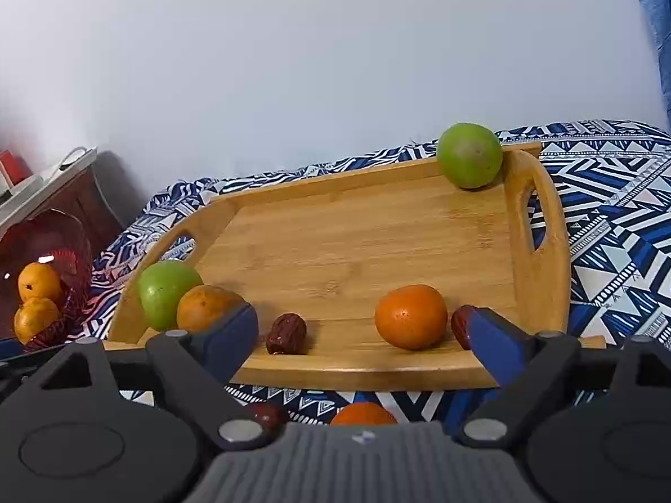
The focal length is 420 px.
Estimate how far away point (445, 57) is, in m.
0.525
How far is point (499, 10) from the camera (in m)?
0.478
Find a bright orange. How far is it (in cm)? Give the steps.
Location: (411, 315)
Edge pixels: (374, 317), (448, 317)
Span in the image = 448 - 374 = 74 px
Real span ≈ 4.1 cm
Distance from the camera = focal length * real span / span in the image = 420 * 4.1 / 74 = 23.3 cm
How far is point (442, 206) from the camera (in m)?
0.360
